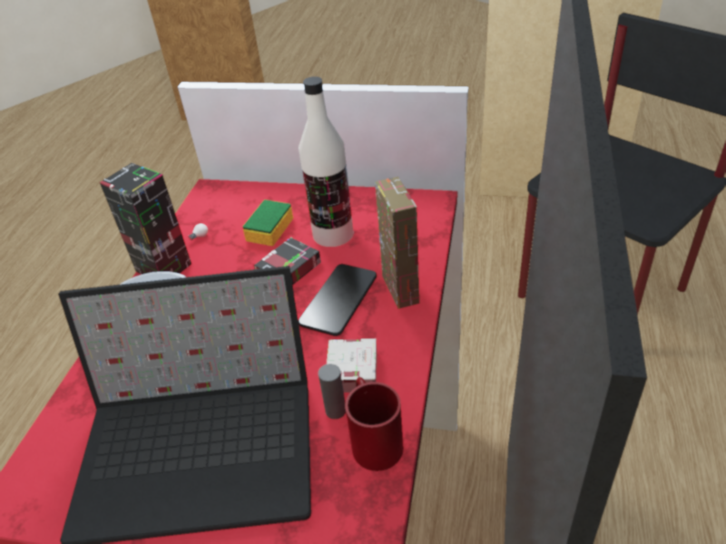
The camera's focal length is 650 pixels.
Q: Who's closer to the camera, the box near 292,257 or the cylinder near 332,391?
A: The cylinder
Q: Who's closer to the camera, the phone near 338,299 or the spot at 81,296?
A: The spot at 81,296
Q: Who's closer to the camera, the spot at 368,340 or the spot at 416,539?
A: The spot at 368,340
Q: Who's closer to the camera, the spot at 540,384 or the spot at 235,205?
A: The spot at 540,384
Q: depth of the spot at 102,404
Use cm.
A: Roughly 92.7 centimeters
